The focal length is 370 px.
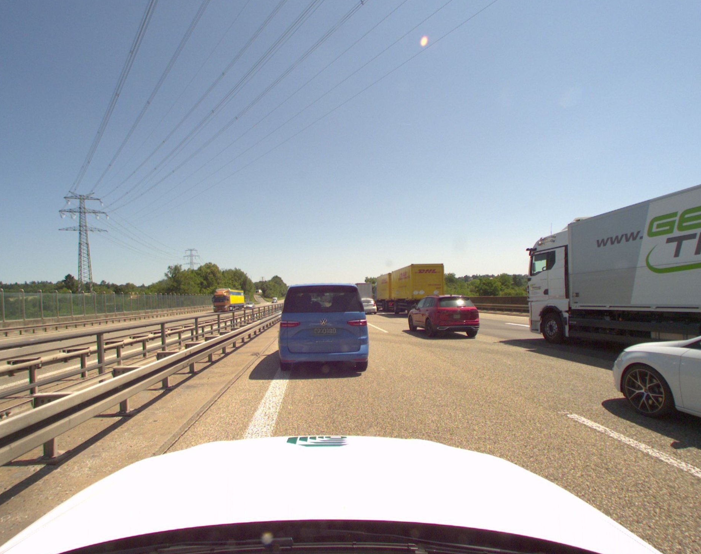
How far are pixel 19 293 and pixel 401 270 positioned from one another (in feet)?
104

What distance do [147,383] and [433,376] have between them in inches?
197

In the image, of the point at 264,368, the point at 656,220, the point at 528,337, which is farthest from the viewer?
the point at 528,337

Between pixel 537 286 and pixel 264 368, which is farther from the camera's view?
pixel 537 286

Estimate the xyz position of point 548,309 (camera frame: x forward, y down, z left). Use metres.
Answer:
(12.98, 1.08, -6.48)

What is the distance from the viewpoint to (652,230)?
356 inches

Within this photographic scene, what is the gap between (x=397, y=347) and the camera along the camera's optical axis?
1142cm

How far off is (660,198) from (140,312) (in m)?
52.9

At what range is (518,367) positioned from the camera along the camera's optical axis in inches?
321

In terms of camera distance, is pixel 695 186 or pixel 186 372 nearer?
pixel 186 372

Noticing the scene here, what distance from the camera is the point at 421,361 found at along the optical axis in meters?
8.86

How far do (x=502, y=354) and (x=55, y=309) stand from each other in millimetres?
38205

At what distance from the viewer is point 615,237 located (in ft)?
32.6

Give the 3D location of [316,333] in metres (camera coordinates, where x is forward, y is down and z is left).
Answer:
(7.23, 1.11, 0.70)

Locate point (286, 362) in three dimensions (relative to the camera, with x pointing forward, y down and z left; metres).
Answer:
(7.46, 1.77, 1.37)

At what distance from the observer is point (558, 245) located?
40.4 ft

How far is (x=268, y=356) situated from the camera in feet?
31.9

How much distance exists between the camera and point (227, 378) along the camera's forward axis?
6.63 metres

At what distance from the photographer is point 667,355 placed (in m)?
4.71

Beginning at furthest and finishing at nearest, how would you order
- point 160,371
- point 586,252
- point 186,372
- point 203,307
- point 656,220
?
point 203,307 > point 586,252 > point 656,220 > point 186,372 > point 160,371

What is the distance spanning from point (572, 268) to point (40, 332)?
123ft

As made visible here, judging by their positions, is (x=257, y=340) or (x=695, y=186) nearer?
(x=695, y=186)

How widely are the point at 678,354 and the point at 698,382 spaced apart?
0.36 meters
